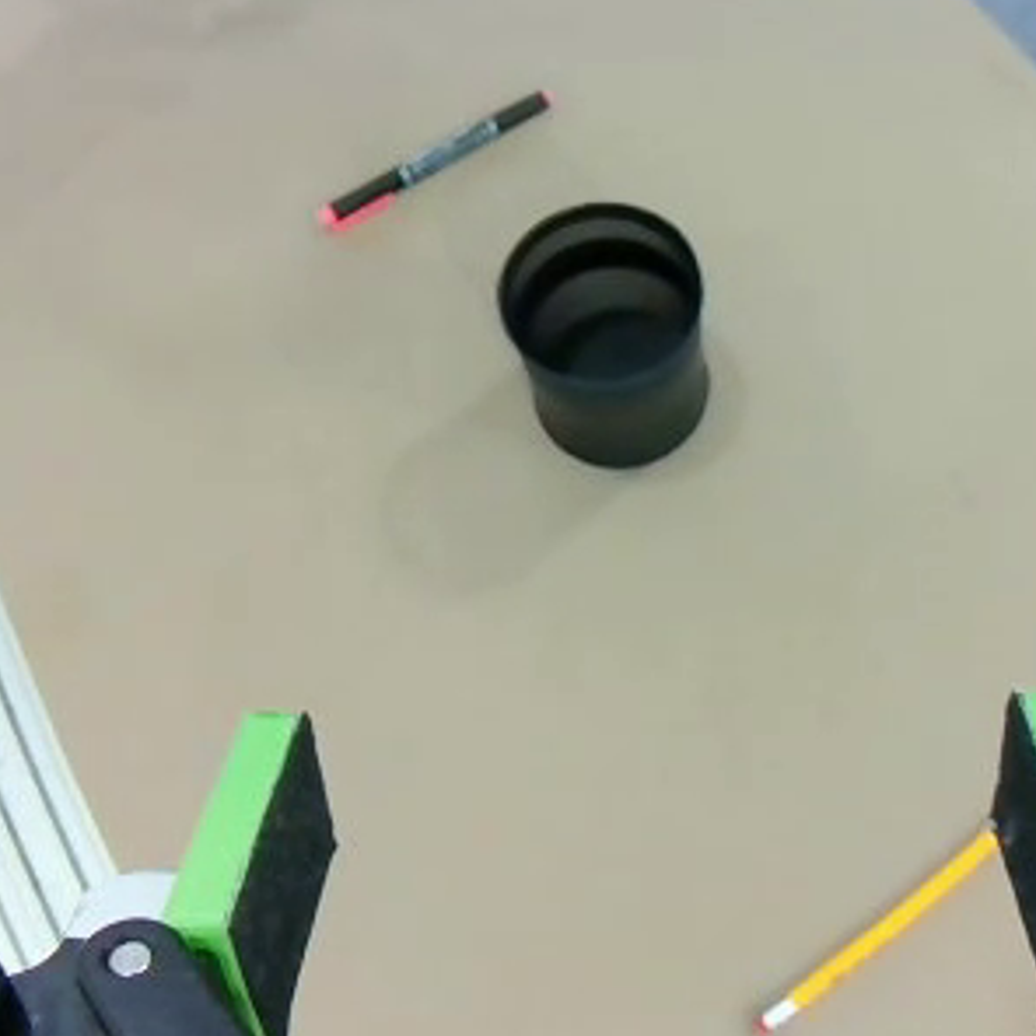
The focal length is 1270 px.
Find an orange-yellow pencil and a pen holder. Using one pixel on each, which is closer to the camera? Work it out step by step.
Orange-yellow pencil: pixel (894, 922), depth ≈ 48.4 cm
Pen holder: pixel (607, 281), depth ≈ 55.7 cm
Depths: 48.4 < 55.7
Answer: orange-yellow pencil
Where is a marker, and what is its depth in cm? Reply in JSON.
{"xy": [365, 201], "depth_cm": 64.0}
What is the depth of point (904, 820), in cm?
50.7
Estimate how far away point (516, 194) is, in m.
0.64
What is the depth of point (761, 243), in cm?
62.1
